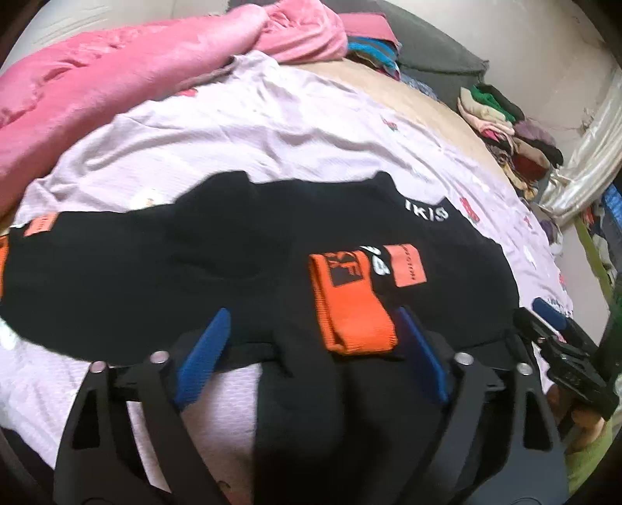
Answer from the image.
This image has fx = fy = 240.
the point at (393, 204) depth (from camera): 11 inches
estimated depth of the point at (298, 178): 10 inches
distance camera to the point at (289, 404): 5 inches
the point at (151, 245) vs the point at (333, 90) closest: the point at (151, 245)
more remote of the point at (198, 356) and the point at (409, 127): the point at (409, 127)
